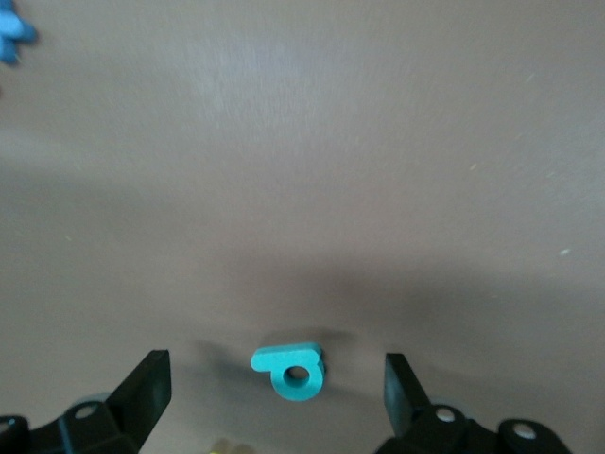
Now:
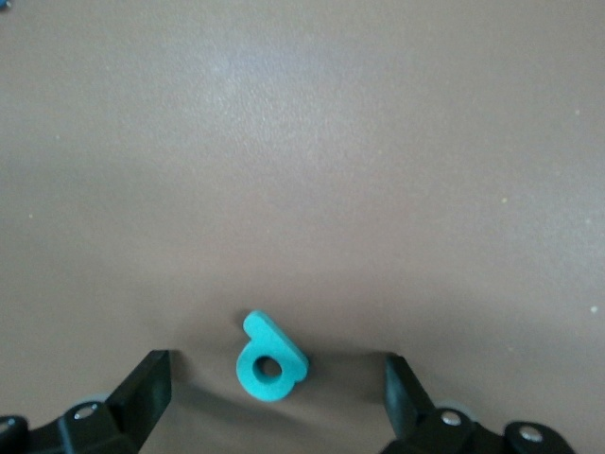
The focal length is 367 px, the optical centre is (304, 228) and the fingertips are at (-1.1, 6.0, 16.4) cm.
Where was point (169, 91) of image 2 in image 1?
[166, 113]
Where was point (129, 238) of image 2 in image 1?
[153, 246]
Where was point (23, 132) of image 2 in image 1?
[49, 168]
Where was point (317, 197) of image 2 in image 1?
[307, 186]
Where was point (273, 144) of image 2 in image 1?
[263, 145]
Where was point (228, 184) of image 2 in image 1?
[229, 187]
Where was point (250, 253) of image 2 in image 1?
[257, 244]
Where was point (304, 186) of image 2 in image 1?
[296, 179]
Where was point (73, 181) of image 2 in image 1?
[98, 203]
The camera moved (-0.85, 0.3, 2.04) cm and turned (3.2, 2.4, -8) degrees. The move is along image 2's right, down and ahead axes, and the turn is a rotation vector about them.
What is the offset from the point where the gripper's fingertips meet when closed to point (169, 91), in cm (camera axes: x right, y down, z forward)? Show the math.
In image 1: (166, 113)
Lens distortion: small
With the camera's turn undone = (166, 113) rotated by (-3.2, -2.4, 8) degrees = (167, 114)
Parallax in y = 114 − 91 = 23 px
Pixels from centre = 114 − 228 = -114 px
Depth = (focal length × move down − pixels from centre × move ahead) / parallax = (367 × 0.3 − (-114) × 2.04) / 23 = (110.1 − (-232.56)) / 23 = 342.66 / 23 = 14.9 cm
Right of the camera = (x − centre x) × depth / focal length = (169 − 304) × 14.9 / 367 = -5.5 cm
Down from the camera = (y − centre y) × depth / focal length = (91 − 228) × 14.9 / 367 = -5.6 cm
Offset = (right, down, depth) − fingertips = (-5.5, -5.6, 14.9) − (-1.1, 6.0, 16.4) = (-4.4, -11.6, -1.5) cm
Between the fingers? no
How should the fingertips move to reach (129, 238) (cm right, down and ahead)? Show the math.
In image 1: (153, 246)
Lens distortion: small
With the camera's turn undone = (153, 246) rotated by (-3.2, -2.4, 8) degrees = (132, 244)
Parallax in y = 244 − 238 = 6 px, too small to triangulate
Estimated depth ≈ 14.9 cm
Right of the camera = (x − centre x) × depth / focal length = (129 − 304) × 14.9 / 367 = -7.1 cm
Down from the camera = (y − centre y) × depth / focal length = (238 − 228) × 14.9 / 367 = 0.4 cm
Offset = (right, down, depth) − fingertips = (-7.1, 0.4, 14.9) − (-1.1, 6.0, 16.4) = (-6.0, -5.6, -1.5) cm
Between the fingers? no
